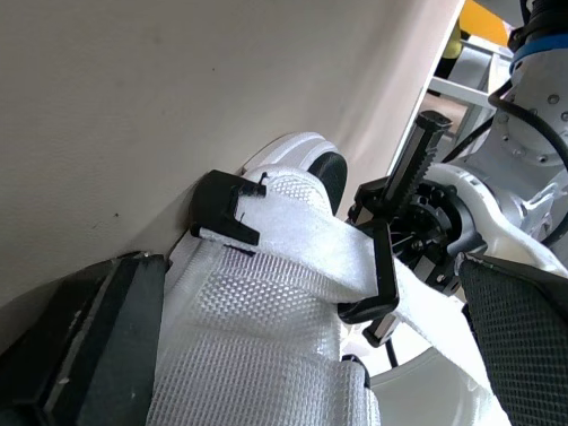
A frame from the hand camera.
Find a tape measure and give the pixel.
I can't answer that: there isn't a tape measure in the photo.

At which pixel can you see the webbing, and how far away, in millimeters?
(265, 401), 87 mm

